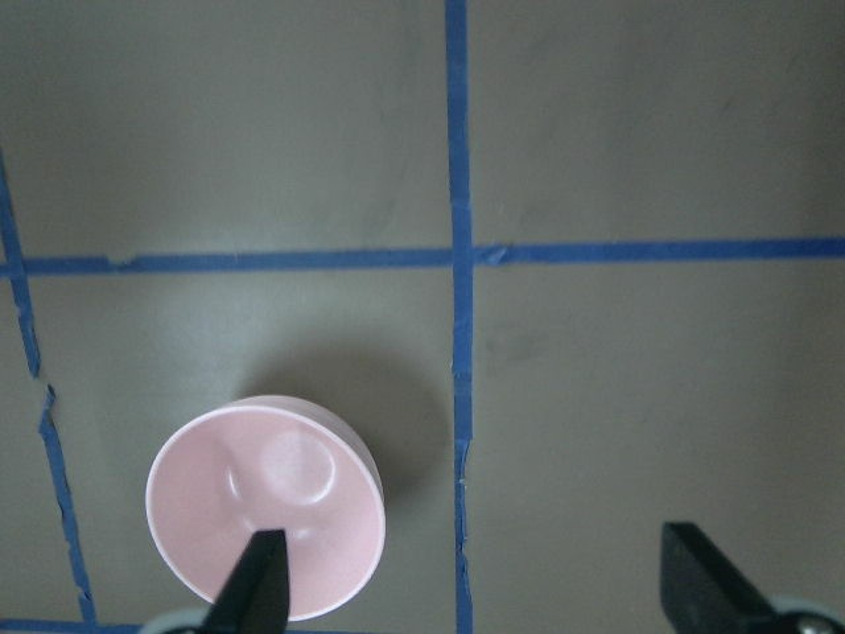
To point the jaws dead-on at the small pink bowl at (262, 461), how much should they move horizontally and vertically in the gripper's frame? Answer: 10.5 centimetres left and 4.1 centimetres down
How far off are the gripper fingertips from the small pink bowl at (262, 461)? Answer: About 21.3 centimetres
